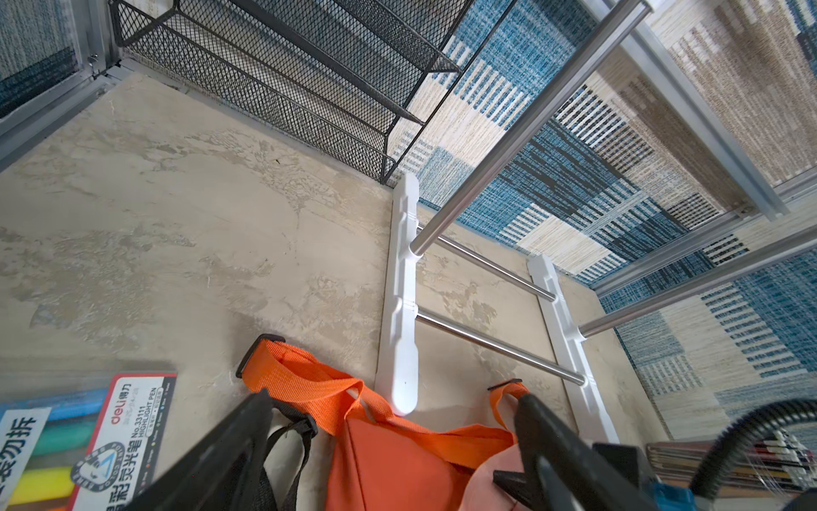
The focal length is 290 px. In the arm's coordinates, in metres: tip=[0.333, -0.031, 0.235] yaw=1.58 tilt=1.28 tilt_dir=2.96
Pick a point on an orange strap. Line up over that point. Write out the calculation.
Orange strap: at (321, 391)
Spot straight below the gripper: (257, 484)
Error right in the picture ≈ 0.024 m
Error up in the picture ≈ 0.056 m
Picture right, in the arm's axes = (cos(yaw), sin(yaw)) = (cos(1.58), sin(1.58)) = (-0.009, 1.000)
Picture up, in the arm's axes = (-sin(yaw), cos(yaw)) = (-1.000, -0.009)
Move = error right × picture right + error up × picture up = 0.024 × (-0.009, 1.000) + 0.056 × (-1.000, -0.009) = (-0.056, 0.023) m
Target = tip + move = (0.333, -0.031) + (-0.056, 0.023) = (0.277, -0.008) m
Distance to move = √((-0.056)² + 0.023²) = 0.061 m
Lined up before moving (within 0.02 m)? 0.061 ≥ 0.02, so no
